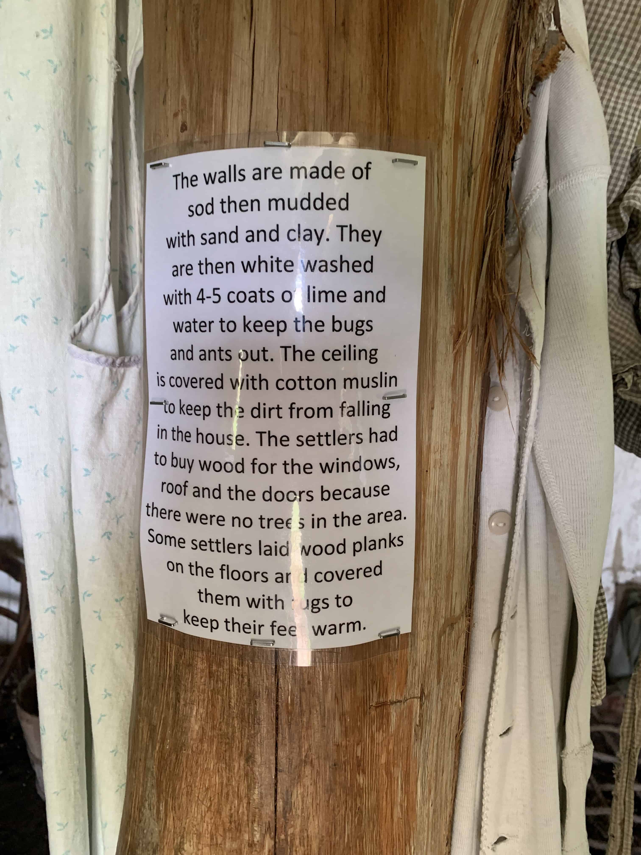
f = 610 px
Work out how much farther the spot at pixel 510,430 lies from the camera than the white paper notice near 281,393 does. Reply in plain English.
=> From the viewpoint, the spot at pixel 510,430 is farther than the white paper notice near 281,393 by approximately 3.1in.
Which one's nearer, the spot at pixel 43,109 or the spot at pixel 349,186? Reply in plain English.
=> In the depth comparison of the spot at pixel 43,109 and the spot at pixel 349,186, the closer one is the spot at pixel 349,186.
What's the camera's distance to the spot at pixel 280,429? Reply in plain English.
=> Judging by eye, the spot at pixel 280,429 is 12.1in from the camera.
